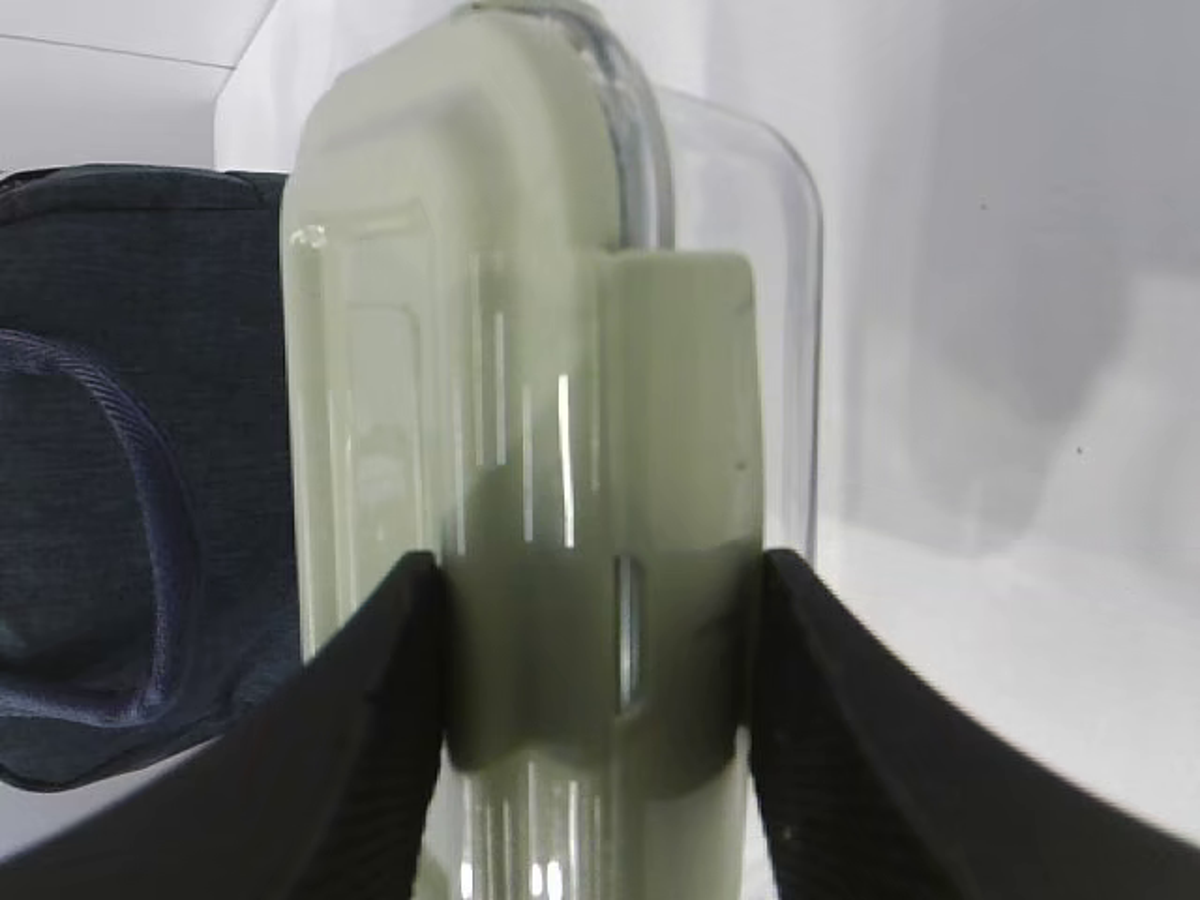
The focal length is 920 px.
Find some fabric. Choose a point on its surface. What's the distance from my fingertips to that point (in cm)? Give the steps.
Where the fingertips would meet: pixel (595, 608), depth ≈ 12.1 cm
Fabric: pixel (139, 272), depth ≈ 30.3 cm
Forward = object depth − fingertip depth = 30.3 − 12.1 = 18.2 cm
Right of the fingertips ≈ -15.0 cm
Down from the fingertips ≈ -7.2 cm
Total distance = √(forward² + right² + down²) = √(18.2² + (-15.0)² + (-7.2)²) = 24.7 cm
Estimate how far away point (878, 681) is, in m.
0.085
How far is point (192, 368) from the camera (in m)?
0.307
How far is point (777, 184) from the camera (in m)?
0.205
